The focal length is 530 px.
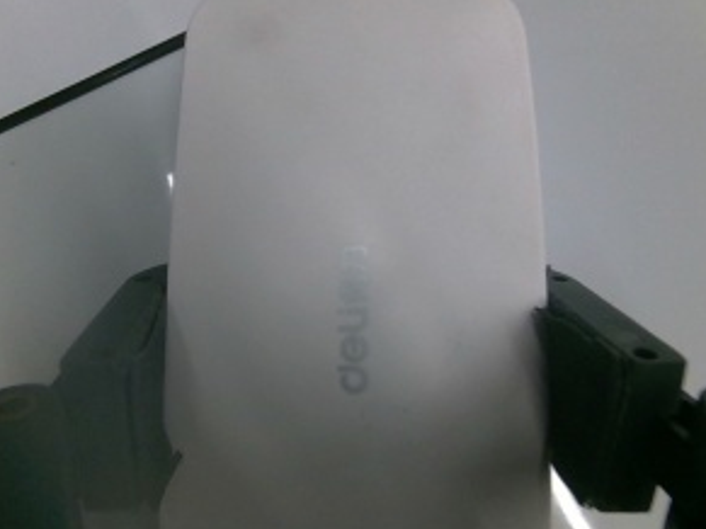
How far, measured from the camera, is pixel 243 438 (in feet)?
0.248

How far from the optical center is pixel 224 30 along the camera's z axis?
0.085 m

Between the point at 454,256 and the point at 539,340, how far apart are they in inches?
0.71

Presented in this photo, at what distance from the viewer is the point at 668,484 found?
0.231 ft

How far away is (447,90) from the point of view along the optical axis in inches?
3.39

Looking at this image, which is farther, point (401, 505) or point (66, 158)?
point (66, 158)

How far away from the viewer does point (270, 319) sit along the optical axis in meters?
0.077

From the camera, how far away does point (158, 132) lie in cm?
11.3

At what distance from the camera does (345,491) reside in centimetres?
7.6

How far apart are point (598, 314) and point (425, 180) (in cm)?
3.1

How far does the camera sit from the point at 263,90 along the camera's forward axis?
8.3cm

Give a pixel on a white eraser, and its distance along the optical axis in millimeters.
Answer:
(360,277), 79 millimeters

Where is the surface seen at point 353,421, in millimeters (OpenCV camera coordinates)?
(0, 23, 76)

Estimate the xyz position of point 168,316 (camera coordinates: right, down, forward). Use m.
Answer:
(-0.028, 0.008, 0.077)

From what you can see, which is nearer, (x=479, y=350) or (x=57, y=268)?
(x=479, y=350)

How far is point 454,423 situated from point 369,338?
1.7 centimetres
